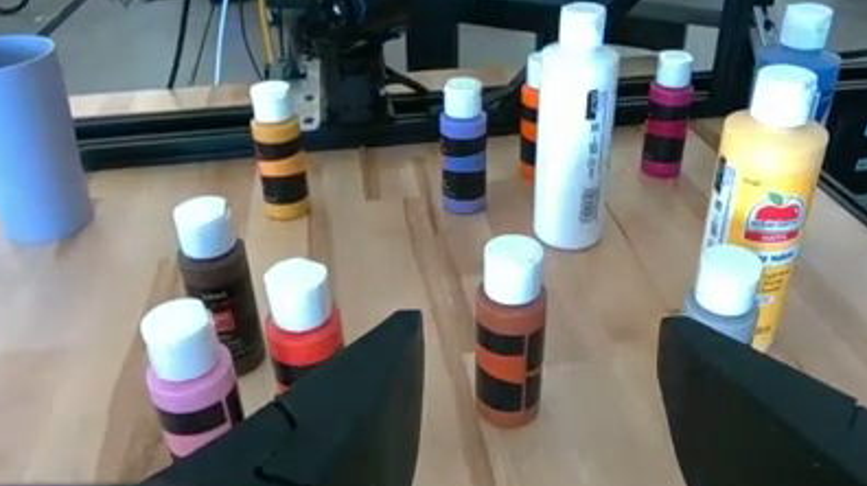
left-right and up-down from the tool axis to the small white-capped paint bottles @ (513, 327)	Right 5 millimeters; down 101 millimeters.
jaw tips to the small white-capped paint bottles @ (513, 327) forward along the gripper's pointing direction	190 millimeters.
